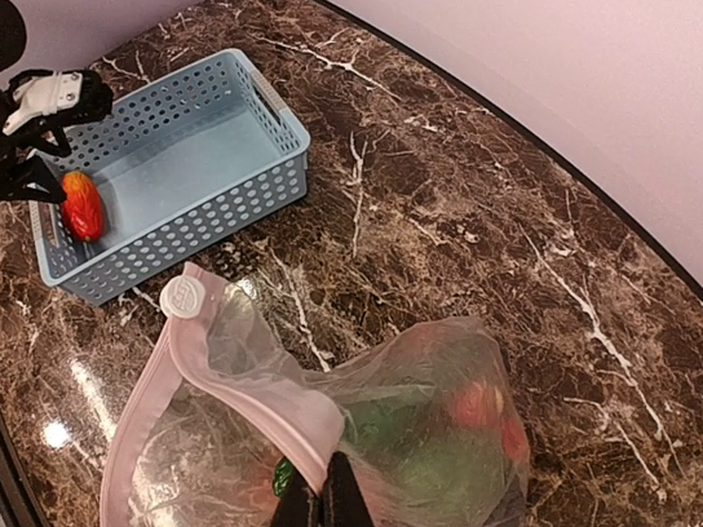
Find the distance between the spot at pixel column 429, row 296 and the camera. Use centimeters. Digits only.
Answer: 42.9
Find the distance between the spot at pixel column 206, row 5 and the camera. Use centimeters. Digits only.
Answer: 67.9
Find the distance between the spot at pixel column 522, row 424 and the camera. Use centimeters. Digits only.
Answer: 37.1
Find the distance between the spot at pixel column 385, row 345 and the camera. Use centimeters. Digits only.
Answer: 40.5
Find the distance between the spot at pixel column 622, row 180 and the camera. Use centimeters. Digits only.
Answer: 46.8
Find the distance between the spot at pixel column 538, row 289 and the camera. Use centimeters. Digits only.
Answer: 43.0
